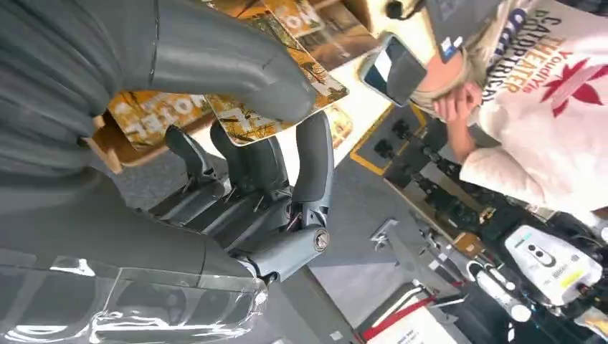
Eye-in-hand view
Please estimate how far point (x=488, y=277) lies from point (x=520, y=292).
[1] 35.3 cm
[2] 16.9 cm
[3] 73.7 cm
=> 2
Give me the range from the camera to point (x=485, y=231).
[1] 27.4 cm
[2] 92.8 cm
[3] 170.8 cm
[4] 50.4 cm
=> 3
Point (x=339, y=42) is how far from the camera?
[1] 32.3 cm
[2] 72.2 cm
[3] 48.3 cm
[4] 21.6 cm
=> 4
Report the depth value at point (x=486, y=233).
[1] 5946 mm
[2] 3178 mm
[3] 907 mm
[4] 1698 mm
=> 4
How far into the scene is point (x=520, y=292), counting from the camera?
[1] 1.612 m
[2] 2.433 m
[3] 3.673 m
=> 1
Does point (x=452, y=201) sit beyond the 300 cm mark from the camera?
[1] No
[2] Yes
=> 1
